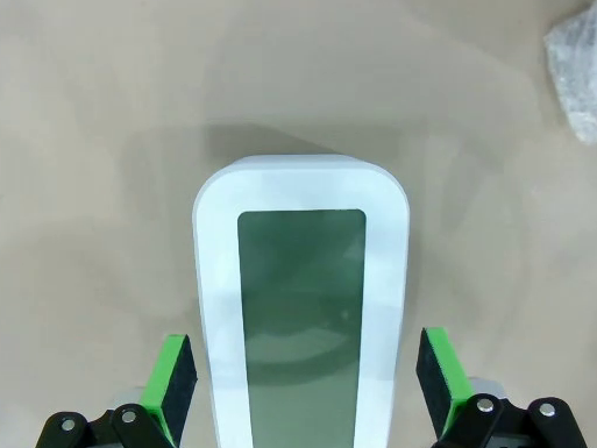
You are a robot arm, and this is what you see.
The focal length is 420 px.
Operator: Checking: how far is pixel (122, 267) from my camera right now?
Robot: 18.2 centimeters
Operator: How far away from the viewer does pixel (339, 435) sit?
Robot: 15.5 centimeters
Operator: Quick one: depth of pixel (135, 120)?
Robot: 16.6 centimeters
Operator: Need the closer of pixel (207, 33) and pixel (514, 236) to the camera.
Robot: pixel (207, 33)
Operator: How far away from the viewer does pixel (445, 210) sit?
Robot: 18.0 centimeters
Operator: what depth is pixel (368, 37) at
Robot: 16.1 centimeters
